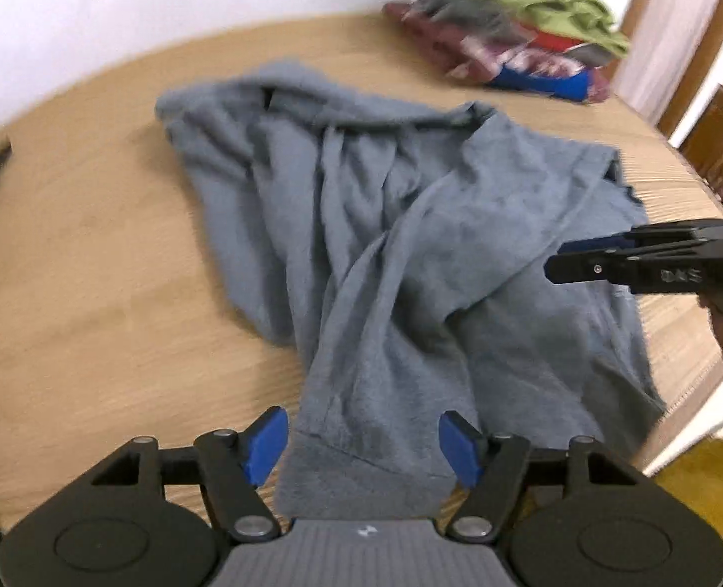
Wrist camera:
> How far is the surface at (x=441, y=40) from where the picture was taken? (in inches) Digits only.
19.6
> What is the depth value of the surface at (x=429, y=221)? (in inches) Digits only.
11.8
> the depth at the surface at (x=355, y=144)? (in inches) Digits only.
13.7
> Work out how far the surface at (x=664, y=186) is from the camera's viewpoint. (in inches) Digits only.
18.9
